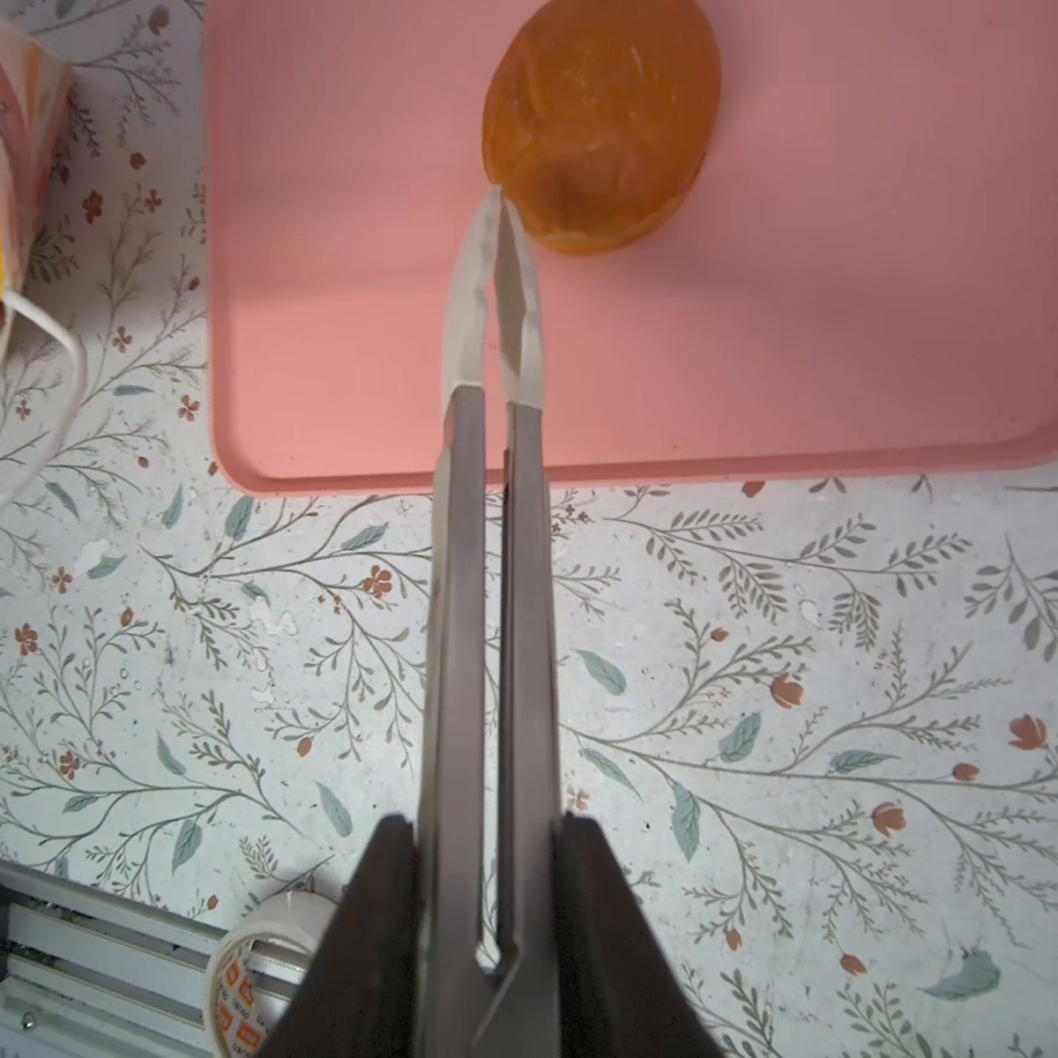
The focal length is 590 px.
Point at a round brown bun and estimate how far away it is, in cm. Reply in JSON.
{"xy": [605, 85], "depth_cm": 21.2}
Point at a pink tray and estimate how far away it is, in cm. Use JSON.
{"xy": [869, 310], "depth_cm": 23.0}
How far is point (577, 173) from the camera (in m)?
0.222
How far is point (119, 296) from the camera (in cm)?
34.5
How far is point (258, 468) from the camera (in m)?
0.312
